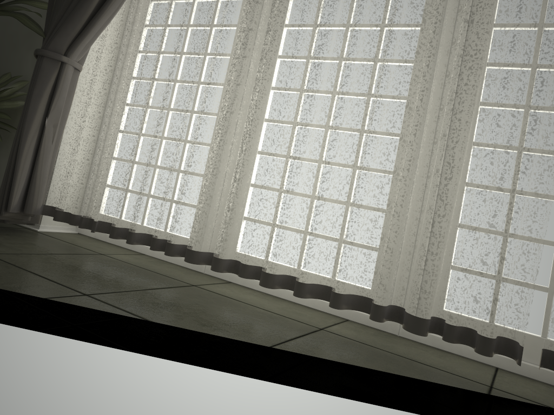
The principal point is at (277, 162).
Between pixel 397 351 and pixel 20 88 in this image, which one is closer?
pixel 397 351

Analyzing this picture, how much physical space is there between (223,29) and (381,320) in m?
1.42

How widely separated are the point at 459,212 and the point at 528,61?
56 centimetres

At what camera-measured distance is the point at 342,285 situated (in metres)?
1.73

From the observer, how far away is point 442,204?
1606 millimetres

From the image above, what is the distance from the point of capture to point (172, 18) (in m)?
2.39

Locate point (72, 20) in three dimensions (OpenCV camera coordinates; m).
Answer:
(-1.02, -0.71, 2.39)

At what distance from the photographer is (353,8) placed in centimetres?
200

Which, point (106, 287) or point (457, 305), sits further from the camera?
point (106, 287)

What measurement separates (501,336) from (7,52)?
128 inches

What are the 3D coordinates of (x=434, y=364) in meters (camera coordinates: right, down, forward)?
(0.54, 0.69, 1.63)

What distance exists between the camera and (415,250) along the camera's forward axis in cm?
171

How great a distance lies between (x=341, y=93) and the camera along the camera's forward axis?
186cm

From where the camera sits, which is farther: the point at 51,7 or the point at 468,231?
the point at 51,7

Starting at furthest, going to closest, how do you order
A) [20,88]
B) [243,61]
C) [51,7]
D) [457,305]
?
[20,88]
[51,7]
[243,61]
[457,305]

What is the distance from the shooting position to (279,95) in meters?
2.08

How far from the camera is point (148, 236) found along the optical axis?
7.54 ft

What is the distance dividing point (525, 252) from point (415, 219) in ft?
1.20

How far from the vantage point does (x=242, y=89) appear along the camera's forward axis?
6.94ft

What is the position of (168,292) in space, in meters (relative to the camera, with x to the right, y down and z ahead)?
(-0.42, 0.51, 1.87)

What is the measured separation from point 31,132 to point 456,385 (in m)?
2.16

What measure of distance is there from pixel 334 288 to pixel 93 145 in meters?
1.51

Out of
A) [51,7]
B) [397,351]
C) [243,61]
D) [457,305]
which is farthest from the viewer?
[51,7]
